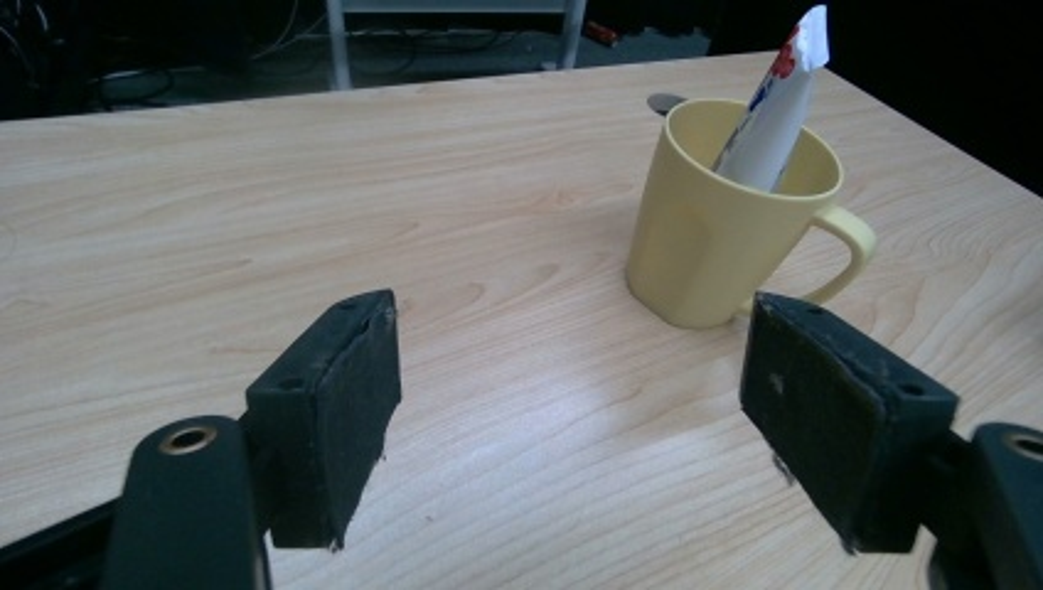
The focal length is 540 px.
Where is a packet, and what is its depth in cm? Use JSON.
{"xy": [753, 153], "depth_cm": 22.8}
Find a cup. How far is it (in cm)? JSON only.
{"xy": [719, 232], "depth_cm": 24.9}
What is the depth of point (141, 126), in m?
0.365
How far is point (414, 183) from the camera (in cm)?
36.4
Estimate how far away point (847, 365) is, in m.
0.074
